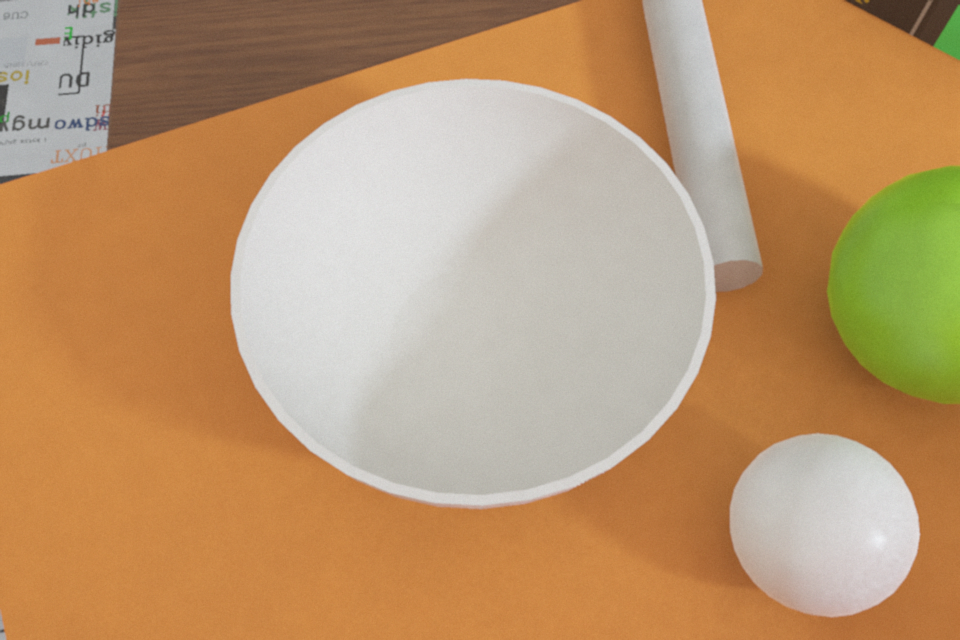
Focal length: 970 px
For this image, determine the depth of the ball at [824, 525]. 11.2 inches
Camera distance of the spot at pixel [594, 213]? 14.3 inches
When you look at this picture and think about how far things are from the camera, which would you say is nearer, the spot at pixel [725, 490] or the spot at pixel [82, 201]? The spot at pixel [725, 490]
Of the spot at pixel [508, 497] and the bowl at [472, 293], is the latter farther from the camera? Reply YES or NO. YES
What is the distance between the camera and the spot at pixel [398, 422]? 13.7 inches
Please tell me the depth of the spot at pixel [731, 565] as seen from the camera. 13.1 inches
